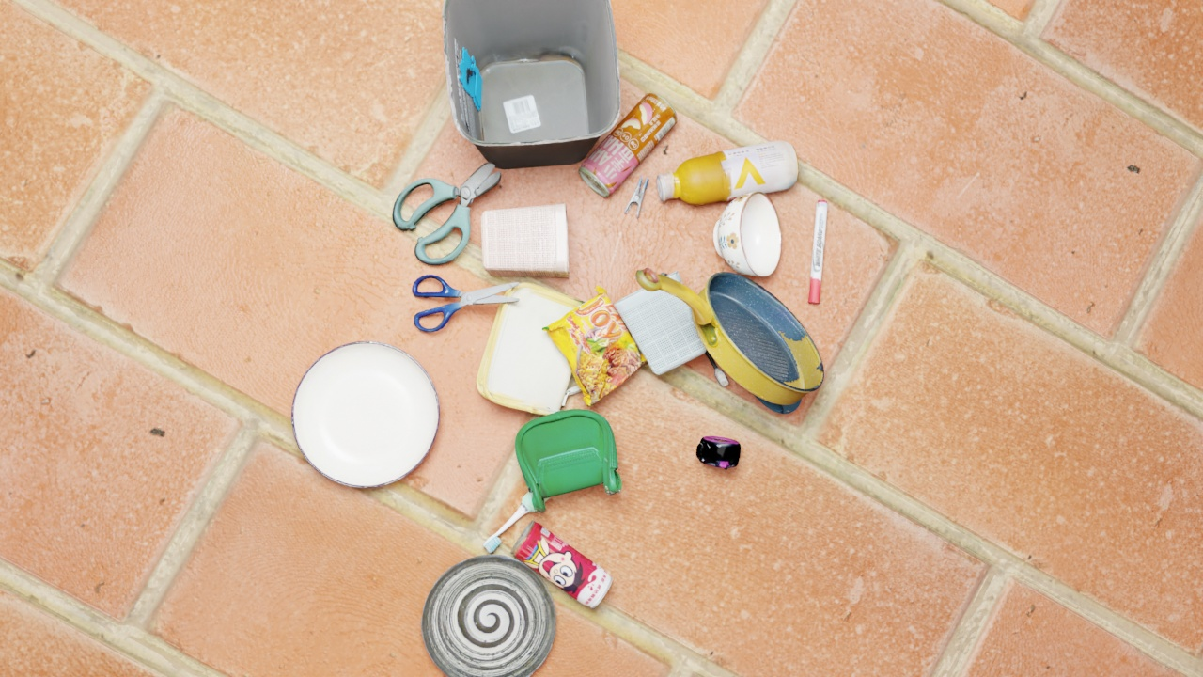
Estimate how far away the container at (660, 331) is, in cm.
114.5
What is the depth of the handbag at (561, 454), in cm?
112.0
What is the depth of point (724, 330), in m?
1.015
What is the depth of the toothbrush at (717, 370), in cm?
119.1
